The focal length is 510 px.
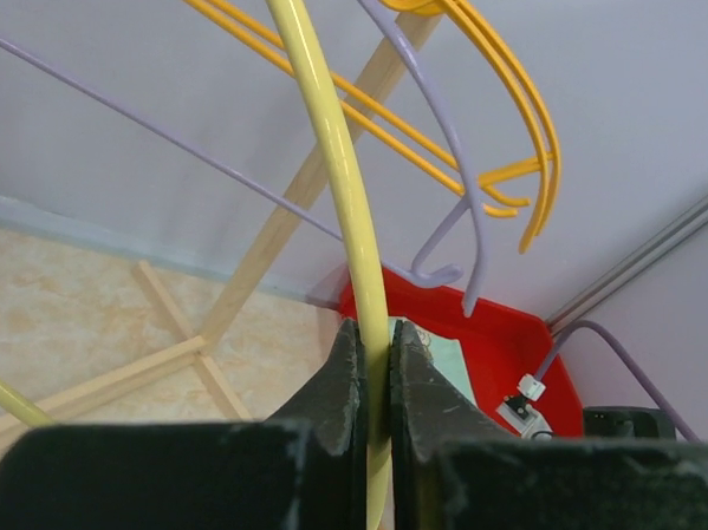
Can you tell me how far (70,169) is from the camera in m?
0.60

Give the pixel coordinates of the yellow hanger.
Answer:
[346, 184]

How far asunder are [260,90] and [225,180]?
0.423ft

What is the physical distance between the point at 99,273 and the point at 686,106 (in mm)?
773

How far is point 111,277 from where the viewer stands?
2.050 feet

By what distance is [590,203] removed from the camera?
0.76 m

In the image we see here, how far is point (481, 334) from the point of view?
940 millimetres

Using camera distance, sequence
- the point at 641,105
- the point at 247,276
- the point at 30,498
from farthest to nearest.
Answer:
the point at 641,105
the point at 247,276
the point at 30,498

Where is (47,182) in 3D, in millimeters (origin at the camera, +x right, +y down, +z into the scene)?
(-353, -96, 607)

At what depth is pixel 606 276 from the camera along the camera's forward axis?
2.914 ft

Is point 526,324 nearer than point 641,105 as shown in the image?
No

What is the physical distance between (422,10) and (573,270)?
0.69 m

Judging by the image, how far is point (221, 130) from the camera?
58.9 centimetres

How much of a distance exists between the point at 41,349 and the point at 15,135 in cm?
23.1

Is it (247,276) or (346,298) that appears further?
(346,298)

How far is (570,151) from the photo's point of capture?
0.68m

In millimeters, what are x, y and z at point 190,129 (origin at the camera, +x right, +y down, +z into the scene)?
(-182, -152, 583)

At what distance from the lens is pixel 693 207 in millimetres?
784
